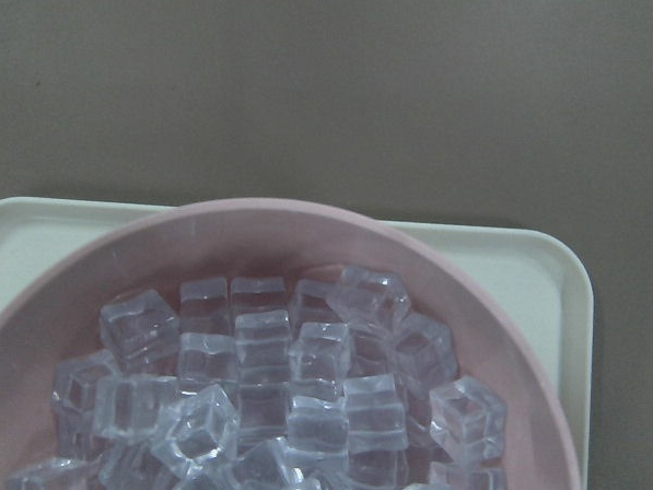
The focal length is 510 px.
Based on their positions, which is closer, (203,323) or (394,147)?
(203,323)

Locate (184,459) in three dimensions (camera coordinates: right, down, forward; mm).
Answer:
(-50, 76, 180)

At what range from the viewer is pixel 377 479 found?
19.1 cm

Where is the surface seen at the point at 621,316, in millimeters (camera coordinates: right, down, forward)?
(151, 37, 261)

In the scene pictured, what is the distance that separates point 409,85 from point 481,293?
14.3cm

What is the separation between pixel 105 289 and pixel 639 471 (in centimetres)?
27.0

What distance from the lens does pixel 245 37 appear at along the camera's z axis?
26.0cm

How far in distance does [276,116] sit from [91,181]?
98 mm

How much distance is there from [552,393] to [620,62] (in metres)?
0.199

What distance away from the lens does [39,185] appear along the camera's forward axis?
252mm

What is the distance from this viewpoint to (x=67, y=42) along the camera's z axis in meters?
0.256

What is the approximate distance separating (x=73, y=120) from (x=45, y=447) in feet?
0.507

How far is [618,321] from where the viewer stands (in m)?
0.261

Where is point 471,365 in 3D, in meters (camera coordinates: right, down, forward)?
(0.056, 0.046, 0.196)

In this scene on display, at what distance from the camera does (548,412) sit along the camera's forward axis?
160mm

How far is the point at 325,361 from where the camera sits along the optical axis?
0.202 meters

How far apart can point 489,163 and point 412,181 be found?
4.1 cm

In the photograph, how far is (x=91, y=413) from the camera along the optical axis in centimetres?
18.9

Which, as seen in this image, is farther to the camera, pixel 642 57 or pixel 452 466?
pixel 642 57

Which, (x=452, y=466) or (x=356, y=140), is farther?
(x=356, y=140)

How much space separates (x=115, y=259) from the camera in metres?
0.167
